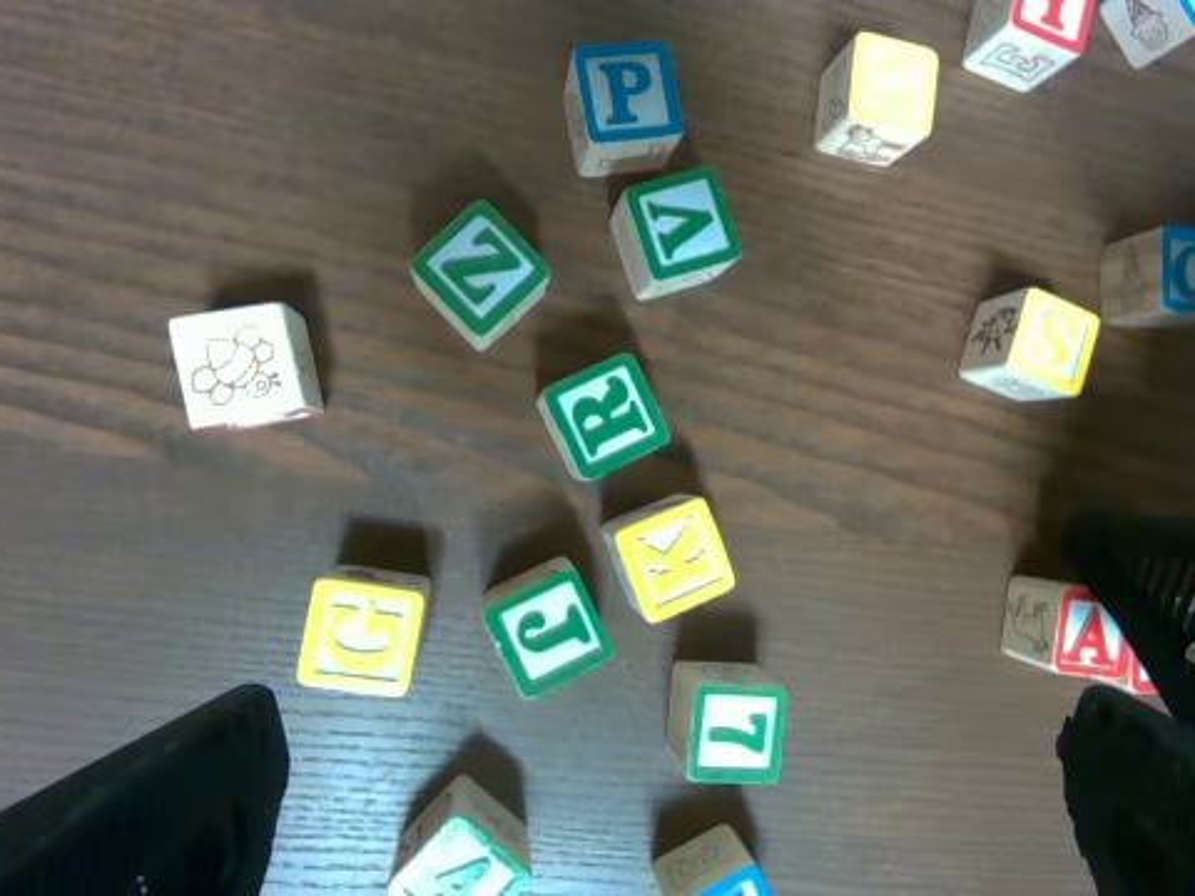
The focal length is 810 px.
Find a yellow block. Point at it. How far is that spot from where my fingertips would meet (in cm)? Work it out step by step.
Where the fingertips would meet: at (659, 735), depth ~ 9.5 cm
Yellow block: at (364, 633), depth ~ 22.4 cm
Forward = object depth - fingertip depth = 22.4 - 9.5 = 12.9 cm
Right of the fingertips ~ -8.3 cm
Down from the fingertips ~ 1.7 cm
Total distance = sqrt(forward**2 + right**2 + down**2) = sqrt(12.9**2 + (-8.3)**2 + 1.7**2) = 15.4 cm
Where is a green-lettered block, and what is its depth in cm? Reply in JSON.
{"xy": [733, 730], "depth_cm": 24.7}
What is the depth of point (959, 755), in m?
0.297
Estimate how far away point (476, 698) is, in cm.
26.0
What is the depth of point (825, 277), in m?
0.288
